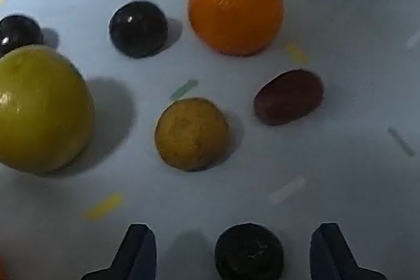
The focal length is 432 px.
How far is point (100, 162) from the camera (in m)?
0.163
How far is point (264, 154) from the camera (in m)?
0.164
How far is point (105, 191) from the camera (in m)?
0.155
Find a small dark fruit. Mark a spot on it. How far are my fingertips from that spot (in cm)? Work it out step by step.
Where the fingertips would meet: at (236, 236), depth ≈ 12.9 cm
Small dark fruit: at (250, 256), depth ≈ 12.7 cm
Forward = object depth - fingertip depth = 12.7 - 12.9 = -0.2 cm
Right of the fingertips ≈ 0.4 cm
Down from the fingertips ≈ 0.6 cm
Straight-line distance = √(forward² + right² + down²) = √((-0.2)² + 0.4² + 0.6²) = 0.7 cm
